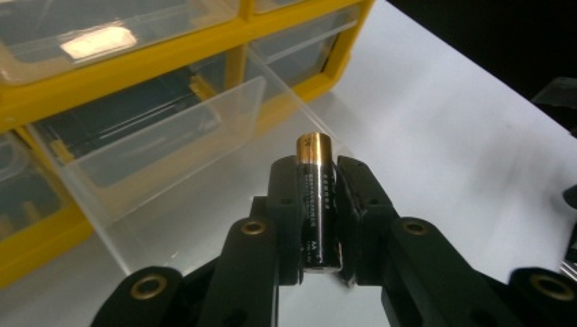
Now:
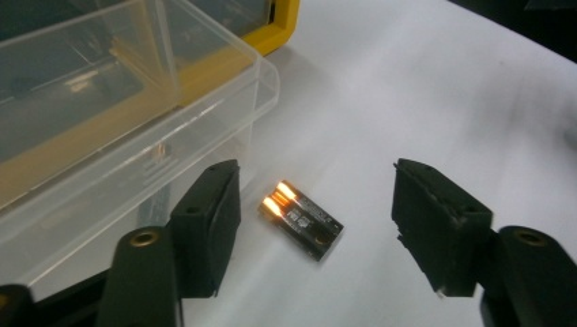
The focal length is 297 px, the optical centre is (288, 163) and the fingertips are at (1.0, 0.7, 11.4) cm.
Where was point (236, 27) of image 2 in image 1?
[292, 75]
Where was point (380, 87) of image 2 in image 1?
[404, 138]
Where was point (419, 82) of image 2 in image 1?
[437, 136]
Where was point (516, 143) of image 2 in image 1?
[510, 201]
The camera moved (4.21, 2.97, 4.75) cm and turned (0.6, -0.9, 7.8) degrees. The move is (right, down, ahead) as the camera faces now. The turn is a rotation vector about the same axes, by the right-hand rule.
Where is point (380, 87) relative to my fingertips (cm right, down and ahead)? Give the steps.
Match in image 1: (404, 138)
Lens distortion: small
Without the rotation = (404, 138) rotated by (-0.6, 0.9, -7.8) degrees = (405, 125)
Shift in y = 125 - 87 = 38 px
Pixels from centre = 125 - 163 = -38 px
Depth = (focal length * move down - pixels from centre * move ahead) / shift = (297 * 2.97 - (-38) * 4.75) / 38 = (882.09 - (-180.5)) / 38 = 1062.59 / 38 = 28.0 cm
Right of the camera = (x - centre x) * depth / focal length = (380 - 288) * 28.0 / 297 = 8.7 cm
Down from the camera = (y - centre y) * depth / focal length = (87 - 163) * 28.0 / 297 = -7.2 cm
From the fingertips = (right, down, depth) - fingertips = (8.7, -7.2, 28.0) - (1.0, 0.7, 11.4) = (7.7, -7.9, 16.6) cm
Would closing now pinch that exact spot? no
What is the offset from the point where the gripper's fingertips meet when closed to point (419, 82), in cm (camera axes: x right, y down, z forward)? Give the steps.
Match in image 1: (437, 136)
Lens distortion: small
Without the rotation = (437, 136) rotated by (-0.6, 0.9, -7.8) degrees = (438, 119)
Shift in y = 119 - 82 = 37 px
Pixels from centre = 119 - 163 = -44 px
Depth = (focal length * move down - pixels from centre * move ahead) / shift = (297 * 2.97 - (-44) * 4.75) / 37 = (882.09 - (-209)) / 37 = 1091.09 / 37 = 29.5 cm
Right of the camera ~ 13.2 cm
Down from the camera ~ -8.2 cm
From the fingertips = (right, down, depth) - fingertips = (13.2, -8.2, 29.5) - (1.0, 0.7, 11.4) = (12.2, -8.9, 18.1) cm
Would closing now pinch that exact spot? no
